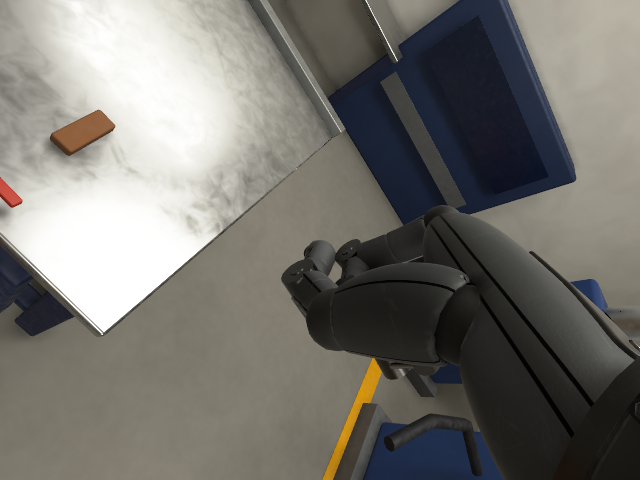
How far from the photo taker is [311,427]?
2.10 meters

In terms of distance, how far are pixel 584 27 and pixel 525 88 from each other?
513 millimetres

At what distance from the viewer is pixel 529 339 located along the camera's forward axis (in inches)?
2.38

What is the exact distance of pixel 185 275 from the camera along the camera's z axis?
1.78 metres

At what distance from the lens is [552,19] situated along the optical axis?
94.49 inches

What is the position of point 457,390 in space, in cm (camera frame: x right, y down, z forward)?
(141.0, 154.3, 351.8)

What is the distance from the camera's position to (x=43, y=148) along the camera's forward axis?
0.72 meters

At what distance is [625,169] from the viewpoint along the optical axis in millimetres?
2706

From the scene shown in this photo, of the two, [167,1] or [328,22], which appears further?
[328,22]

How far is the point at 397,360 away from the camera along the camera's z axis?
86mm

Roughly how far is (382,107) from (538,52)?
3.889 ft

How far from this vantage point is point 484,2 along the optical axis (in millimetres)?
2294

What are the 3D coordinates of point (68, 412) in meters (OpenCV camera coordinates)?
(-0.961, 0.659, 1.311)

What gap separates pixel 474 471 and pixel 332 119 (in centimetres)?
179.7

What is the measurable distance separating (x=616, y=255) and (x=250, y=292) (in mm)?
3273

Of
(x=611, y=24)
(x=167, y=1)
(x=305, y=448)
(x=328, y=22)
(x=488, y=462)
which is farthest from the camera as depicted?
(x=328, y=22)

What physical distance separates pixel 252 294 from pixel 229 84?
48.71 inches

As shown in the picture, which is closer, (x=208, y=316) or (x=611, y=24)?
(x=208, y=316)

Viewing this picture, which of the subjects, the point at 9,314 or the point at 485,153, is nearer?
the point at 9,314

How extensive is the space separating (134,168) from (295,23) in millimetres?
2949

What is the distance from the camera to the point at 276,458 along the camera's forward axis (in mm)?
1878

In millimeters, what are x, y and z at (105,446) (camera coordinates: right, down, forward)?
(-853, 821, 1364)

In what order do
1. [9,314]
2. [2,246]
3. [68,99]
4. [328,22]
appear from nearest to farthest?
[2,246]
[68,99]
[9,314]
[328,22]
